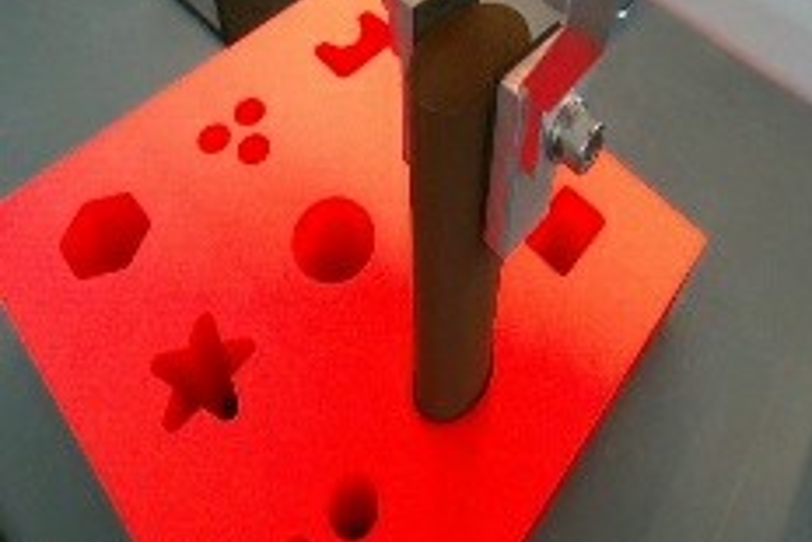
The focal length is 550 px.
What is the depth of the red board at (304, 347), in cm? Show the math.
Actual size: about 22.8 cm
Edges: (68, 162), (534, 526)
Size in the image = sqrt((534 - 68)^2 + (526 - 162)^2) = 591 px
Distance = focal length * actual size / size in the image = 550 * 22.8 / 591 = 21.2 cm
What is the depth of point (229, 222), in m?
0.231
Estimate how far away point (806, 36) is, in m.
0.065
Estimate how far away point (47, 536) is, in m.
0.220
